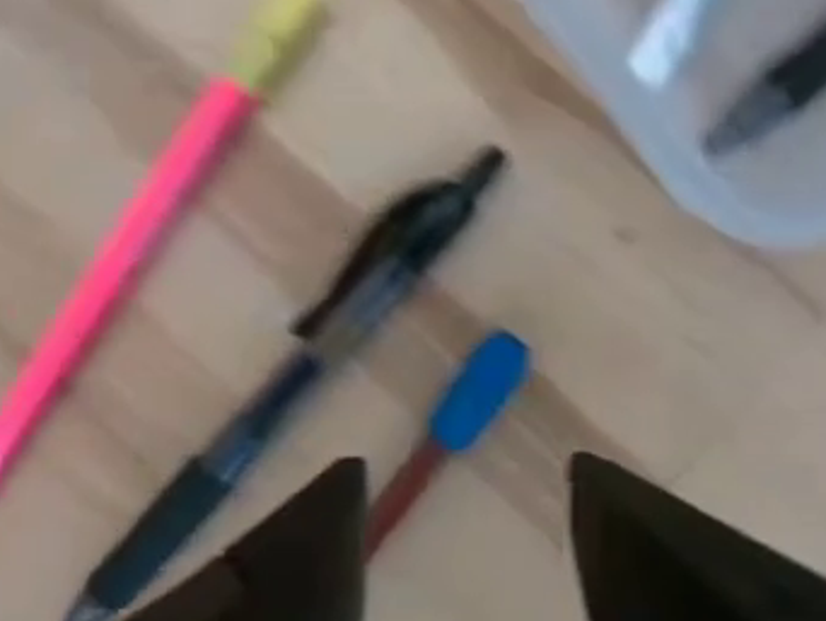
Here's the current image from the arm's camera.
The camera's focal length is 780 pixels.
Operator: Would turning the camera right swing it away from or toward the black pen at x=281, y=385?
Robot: Away from
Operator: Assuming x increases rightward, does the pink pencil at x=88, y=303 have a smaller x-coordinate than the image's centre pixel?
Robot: Yes
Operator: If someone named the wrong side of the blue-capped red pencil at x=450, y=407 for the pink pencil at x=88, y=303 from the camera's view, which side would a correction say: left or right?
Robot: Left
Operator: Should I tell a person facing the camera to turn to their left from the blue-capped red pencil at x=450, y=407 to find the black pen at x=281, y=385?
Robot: No
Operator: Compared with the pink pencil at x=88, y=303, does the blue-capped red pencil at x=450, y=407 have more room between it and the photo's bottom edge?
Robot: No
